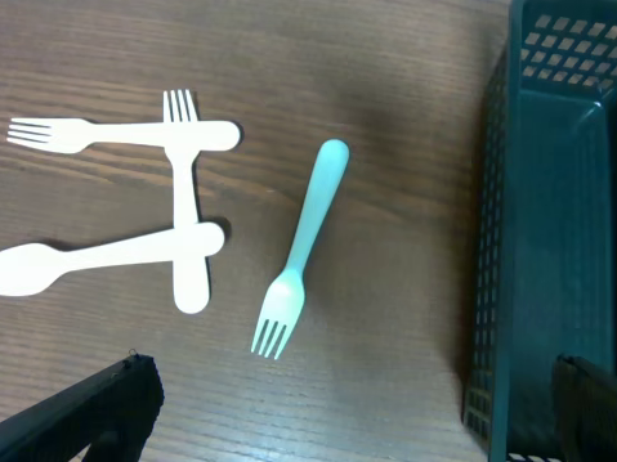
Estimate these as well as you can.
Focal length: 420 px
<question>Which direction in the camera image, left or right, would you advise sending the gripper so it ends up nearer the teal fork @ (x=284, y=303)?</question>
<answer>left</answer>
<question>If someone looks at a mirrored copy of this photo, which side, left or right, should they search for the white plastic fork @ (x=191, y=281)?</question>
<answer>right</answer>
<question>From the camera's view, the space between the white plastic fork @ (x=191, y=281) and the teal fork @ (x=284, y=303) lies on which side of the teal fork @ (x=284, y=303), left or right?</question>
<answer>left</answer>
